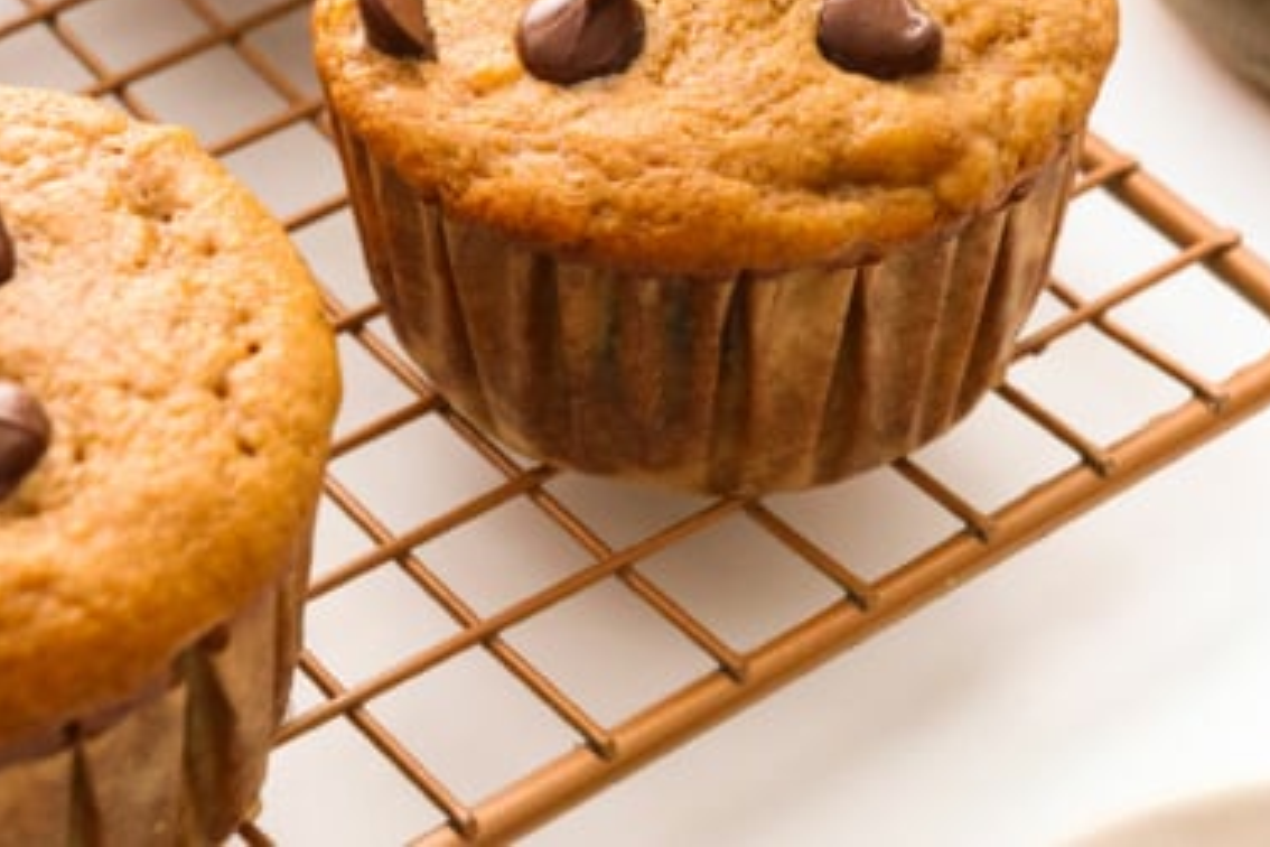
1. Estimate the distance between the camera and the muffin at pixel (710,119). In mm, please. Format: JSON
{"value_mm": 418}
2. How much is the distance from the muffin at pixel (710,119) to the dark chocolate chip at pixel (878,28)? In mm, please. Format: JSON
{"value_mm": 18}
